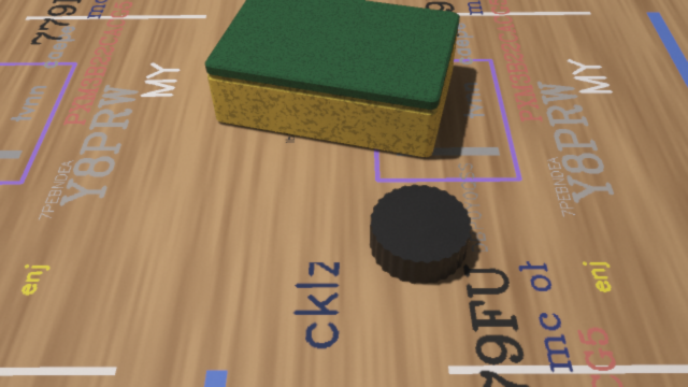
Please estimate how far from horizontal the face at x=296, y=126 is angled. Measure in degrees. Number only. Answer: 90
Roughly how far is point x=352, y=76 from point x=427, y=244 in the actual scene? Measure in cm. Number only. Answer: 8
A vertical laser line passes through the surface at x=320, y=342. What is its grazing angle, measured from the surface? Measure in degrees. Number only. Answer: 90
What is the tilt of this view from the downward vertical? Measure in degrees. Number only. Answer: 42
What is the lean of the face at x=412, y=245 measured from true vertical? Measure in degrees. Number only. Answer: 90
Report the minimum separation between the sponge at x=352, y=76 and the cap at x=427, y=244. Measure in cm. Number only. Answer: 3
